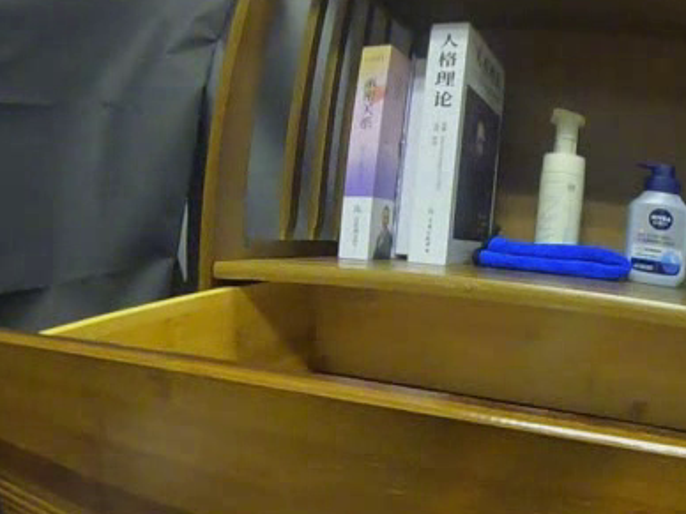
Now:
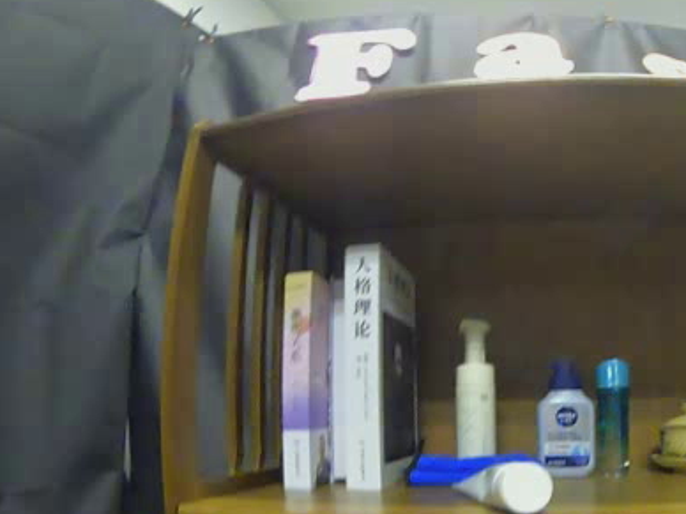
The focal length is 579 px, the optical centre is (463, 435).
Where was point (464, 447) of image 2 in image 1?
[542, 235]
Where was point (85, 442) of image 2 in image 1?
[140, 231]
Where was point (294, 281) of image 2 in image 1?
[371, 54]
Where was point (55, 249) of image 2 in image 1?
[121, 55]
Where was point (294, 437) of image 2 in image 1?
[355, 204]
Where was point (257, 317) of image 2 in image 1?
[326, 90]
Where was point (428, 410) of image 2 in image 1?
[508, 201]
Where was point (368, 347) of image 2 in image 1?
[448, 117]
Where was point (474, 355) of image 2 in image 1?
[564, 146]
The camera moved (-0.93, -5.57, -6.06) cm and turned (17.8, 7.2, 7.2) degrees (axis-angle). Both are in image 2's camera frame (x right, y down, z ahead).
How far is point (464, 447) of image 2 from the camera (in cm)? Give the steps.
Same point in image 1: (542, 235)
Lens distortion: too large to triangulate
Depth ≈ 62.2 cm
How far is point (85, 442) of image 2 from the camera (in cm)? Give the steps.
Same point in image 1: (140, 231)
Lens distortion: too large to triangulate
Depth ≈ 79.4 cm
